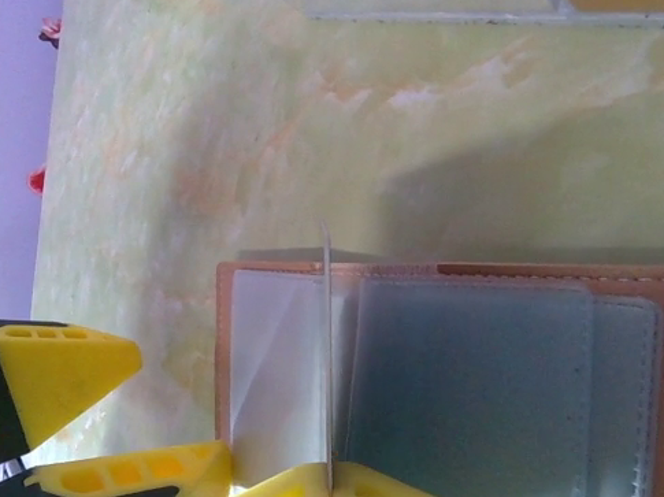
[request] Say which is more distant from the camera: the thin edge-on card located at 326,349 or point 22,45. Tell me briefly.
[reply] That's point 22,45.
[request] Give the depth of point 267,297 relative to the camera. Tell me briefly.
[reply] 16.0 centimetres from the camera.
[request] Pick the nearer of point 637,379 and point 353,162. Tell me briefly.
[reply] That would be point 637,379.
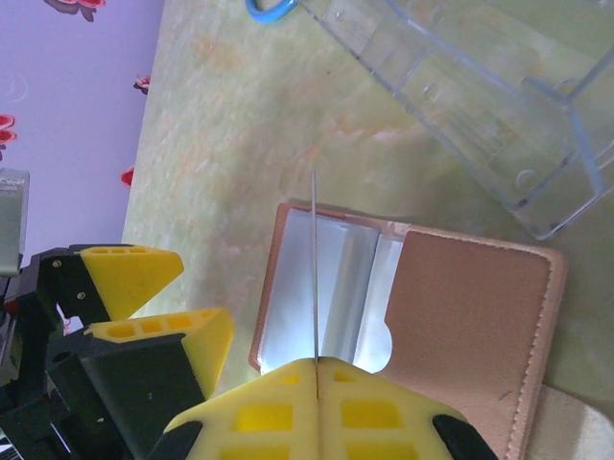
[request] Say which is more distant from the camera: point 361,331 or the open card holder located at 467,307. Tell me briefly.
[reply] That's point 361,331.
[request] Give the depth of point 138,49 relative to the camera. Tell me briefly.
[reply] 67.3 centimetres from the camera.
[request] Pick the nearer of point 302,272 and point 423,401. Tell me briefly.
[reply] That would be point 423,401.
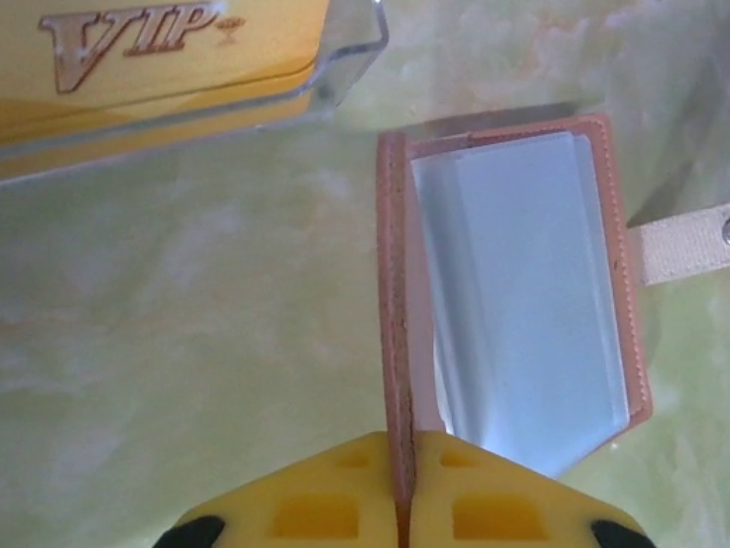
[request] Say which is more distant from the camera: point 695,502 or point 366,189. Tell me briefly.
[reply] That's point 695,502.
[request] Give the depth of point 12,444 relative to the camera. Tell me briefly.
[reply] 10.9 centimetres from the camera.
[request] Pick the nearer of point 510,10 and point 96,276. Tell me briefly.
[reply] That would be point 96,276.
